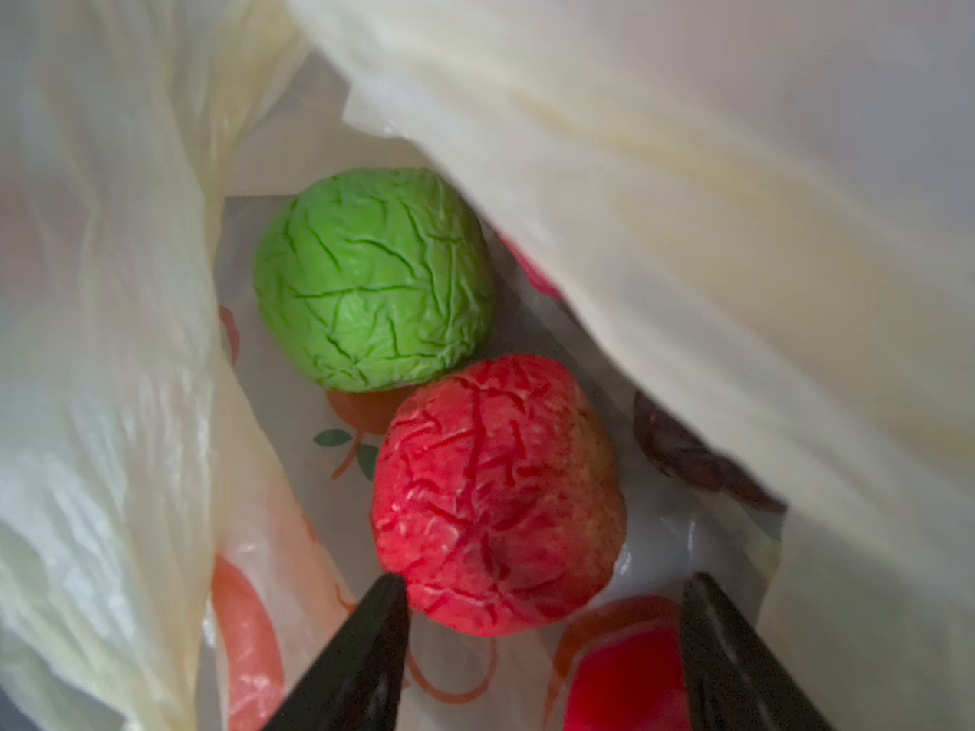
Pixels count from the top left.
**What displacement of the green apple @ (373, 289), in camera-frame left/right, up/down and forward/back, would make it coincide with the red apple @ (497, 492)?**
right by 3.0 centimeters, then down by 4.0 centimeters, then back by 1.2 centimeters

**So the gripper opens to 10 centimeters. Is the red apple @ (497, 492) narrow enough for it? (Y/N)**
Y

